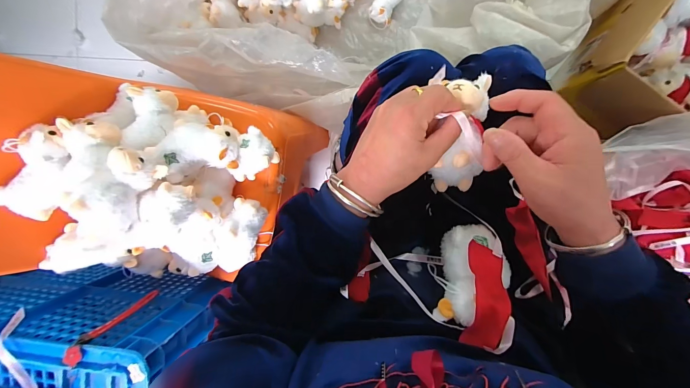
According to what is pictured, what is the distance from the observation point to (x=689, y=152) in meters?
0.438

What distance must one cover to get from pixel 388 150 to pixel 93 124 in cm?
41.6

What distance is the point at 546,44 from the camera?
1.554ft

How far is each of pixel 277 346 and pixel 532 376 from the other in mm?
237

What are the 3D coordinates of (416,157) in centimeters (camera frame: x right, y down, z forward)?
(6.6, -3.4, 28.0)

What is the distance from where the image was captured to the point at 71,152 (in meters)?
0.403

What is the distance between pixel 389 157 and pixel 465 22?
0.534m

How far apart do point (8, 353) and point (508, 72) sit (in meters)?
0.670

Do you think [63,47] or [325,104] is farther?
[63,47]

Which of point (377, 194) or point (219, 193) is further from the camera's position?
point (219, 193)

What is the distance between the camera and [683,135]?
1.518 ft

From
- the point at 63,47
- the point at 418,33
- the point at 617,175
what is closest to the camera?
the point at 617,175

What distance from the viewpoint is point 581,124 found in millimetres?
238

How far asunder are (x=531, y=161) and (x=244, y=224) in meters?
0.389

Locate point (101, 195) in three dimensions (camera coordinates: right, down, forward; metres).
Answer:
(-0.283, 0.002, 0.349)

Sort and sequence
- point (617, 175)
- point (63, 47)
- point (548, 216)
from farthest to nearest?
point (63, 47)
point (617, 175)
point (548, 216)

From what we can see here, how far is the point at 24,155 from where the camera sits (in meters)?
0.398

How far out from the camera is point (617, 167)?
0.478m

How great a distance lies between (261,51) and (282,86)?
21.7 centimetres

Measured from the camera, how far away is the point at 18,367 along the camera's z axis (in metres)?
0.368

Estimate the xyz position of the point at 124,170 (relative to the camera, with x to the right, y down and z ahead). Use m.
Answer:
(-0.269, -0.029, 0.365)

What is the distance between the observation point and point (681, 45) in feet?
2.006

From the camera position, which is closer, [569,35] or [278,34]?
[569,35]
